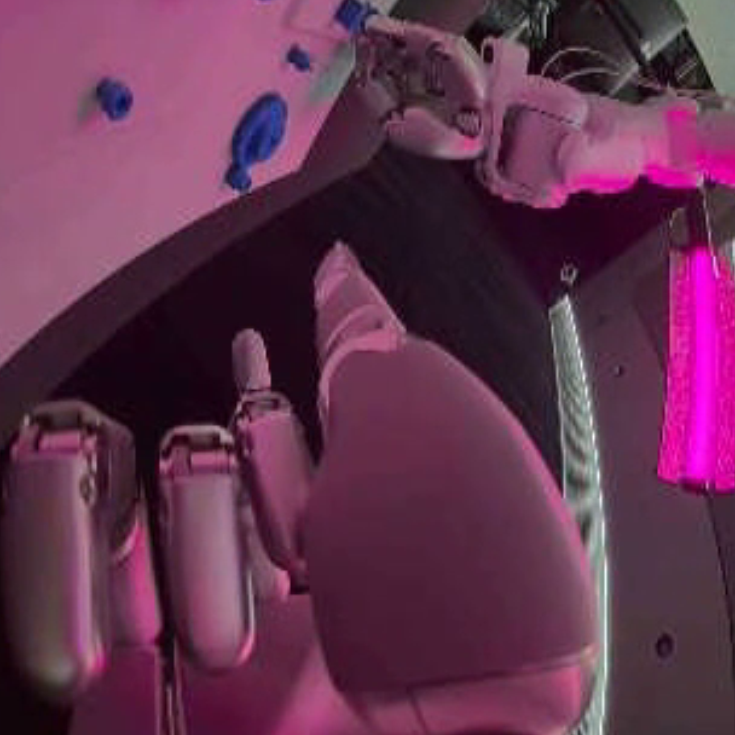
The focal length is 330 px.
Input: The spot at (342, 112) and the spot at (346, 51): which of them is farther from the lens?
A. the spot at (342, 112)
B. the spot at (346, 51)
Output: A
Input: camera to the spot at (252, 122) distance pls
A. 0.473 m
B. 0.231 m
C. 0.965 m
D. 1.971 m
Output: B
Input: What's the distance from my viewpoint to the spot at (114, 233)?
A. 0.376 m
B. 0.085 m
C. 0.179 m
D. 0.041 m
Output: C
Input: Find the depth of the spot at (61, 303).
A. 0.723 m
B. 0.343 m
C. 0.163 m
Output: C
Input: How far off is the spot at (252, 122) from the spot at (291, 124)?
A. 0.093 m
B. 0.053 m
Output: A
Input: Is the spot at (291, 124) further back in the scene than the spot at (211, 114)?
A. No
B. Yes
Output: B
